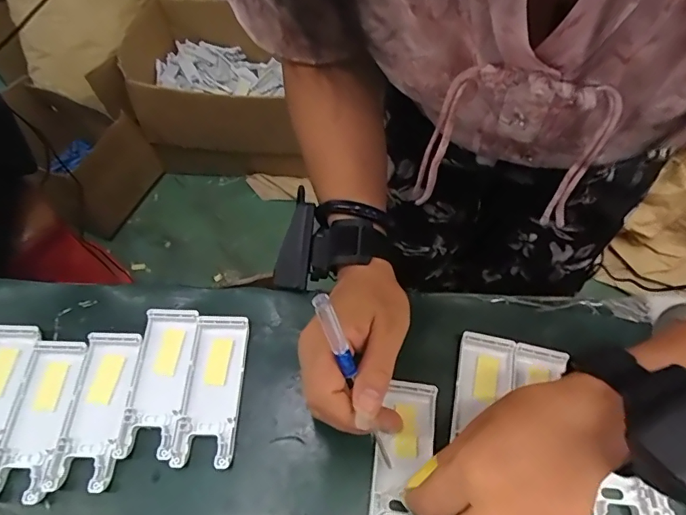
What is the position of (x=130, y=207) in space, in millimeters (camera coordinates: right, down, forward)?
(-585, -137, 1267)

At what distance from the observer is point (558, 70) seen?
25.1cm

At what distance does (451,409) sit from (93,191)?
101.0cm

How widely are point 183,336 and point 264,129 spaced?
3.273 feet

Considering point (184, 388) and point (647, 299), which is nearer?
point (184, 388)

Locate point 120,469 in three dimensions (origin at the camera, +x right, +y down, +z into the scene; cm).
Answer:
(-14.9, 14.2, 30.8)

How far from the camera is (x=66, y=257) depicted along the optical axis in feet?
2.624

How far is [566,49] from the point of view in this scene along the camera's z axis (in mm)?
237

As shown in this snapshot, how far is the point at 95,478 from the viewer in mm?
297

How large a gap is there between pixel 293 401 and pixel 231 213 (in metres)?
1.035

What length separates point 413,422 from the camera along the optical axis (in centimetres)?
32.6

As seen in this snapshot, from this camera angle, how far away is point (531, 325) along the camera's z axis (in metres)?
0.373

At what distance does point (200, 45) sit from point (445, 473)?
1471mm

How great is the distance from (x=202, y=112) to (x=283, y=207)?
328 millimetres

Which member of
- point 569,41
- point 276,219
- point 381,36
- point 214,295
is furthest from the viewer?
point 276,219

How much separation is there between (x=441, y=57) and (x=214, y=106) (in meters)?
0.989

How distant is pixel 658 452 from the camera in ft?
0.643

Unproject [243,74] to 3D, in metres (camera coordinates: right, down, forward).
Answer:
(-0.295, -0.545, 1.367)

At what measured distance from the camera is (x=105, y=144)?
43.06 inches

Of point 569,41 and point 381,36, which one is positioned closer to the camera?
point 569,41

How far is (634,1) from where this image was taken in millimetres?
211

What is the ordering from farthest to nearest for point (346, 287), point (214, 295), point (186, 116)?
point (186, 116), point (214, 295), point (346, 287)

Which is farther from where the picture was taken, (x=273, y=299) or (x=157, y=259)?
(x=157, y=259)
